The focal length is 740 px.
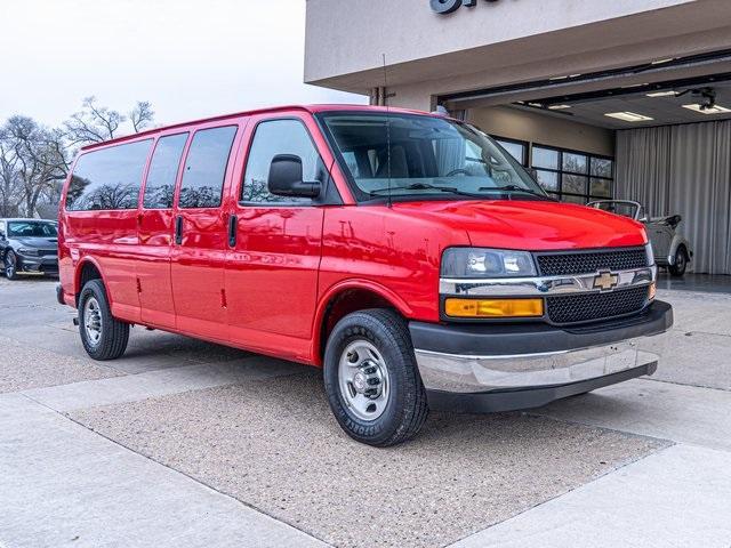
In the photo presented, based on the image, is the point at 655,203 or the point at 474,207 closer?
the point at 474,207

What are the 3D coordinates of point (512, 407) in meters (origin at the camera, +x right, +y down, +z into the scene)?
(0.78, 0.71, 3.96)

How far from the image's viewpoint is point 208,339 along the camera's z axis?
225 inches

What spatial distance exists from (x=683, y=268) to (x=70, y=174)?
610 inches

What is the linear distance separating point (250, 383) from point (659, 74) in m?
10.1

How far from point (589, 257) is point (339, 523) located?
6.80 feet

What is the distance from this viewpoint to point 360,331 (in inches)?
171

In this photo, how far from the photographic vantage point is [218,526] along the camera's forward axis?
331 cm

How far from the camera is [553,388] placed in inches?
157

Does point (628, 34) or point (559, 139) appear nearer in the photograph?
point (628, 34)

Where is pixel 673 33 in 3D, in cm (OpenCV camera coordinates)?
(478, -373, 1153)

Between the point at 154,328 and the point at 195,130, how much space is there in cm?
175

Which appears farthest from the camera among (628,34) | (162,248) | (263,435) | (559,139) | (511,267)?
(559,139)

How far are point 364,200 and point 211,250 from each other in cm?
152

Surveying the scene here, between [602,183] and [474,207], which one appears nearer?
[474,207]

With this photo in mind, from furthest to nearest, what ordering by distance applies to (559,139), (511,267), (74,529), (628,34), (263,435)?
(559,139), (628,34), (263,435), (511,267), (74,529)

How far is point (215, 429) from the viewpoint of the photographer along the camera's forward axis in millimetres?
4805

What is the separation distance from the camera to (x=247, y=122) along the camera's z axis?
5.47m

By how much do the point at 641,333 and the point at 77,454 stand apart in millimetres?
3390

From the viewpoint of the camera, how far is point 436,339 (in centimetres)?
390

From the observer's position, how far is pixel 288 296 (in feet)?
16.0

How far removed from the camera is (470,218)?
4.07 m

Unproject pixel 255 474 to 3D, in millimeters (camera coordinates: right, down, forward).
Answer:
(-590, 1074, 3979)
